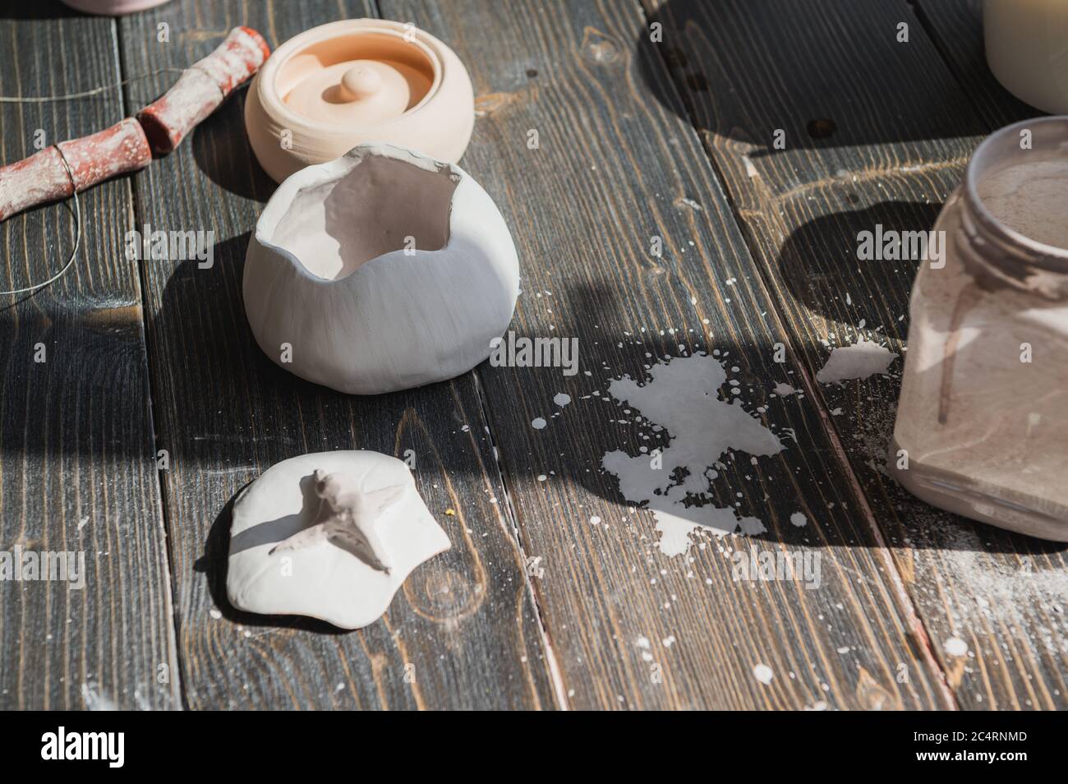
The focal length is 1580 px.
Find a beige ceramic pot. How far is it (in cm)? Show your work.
Position in the image: (358, 96)
Opposite edges: (245, 109), (469, 84)
Size in pixels = √((469 - 245)² + (109 - 84)²) = 225 px
Physical size ≈ 10.1 cm
Distance = focal length × physical size / size in pixels = 1580 × 10.1 / 225 = 70.9 cm
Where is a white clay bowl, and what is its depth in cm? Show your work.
Position in the image: (380, 271)
Opposite edges: (244, 286), (517, 259)
Size in pixels = √((517 - 244)² + (286 - 259)²) = 274 px
Physical size ≈ 10.9 cm
Distance = focal length × physical size / size in pixels = 1580 × 10.9 / 274 = 62.9 cm
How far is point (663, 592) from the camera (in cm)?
59.0
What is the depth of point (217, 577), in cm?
59.1
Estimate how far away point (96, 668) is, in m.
0.57
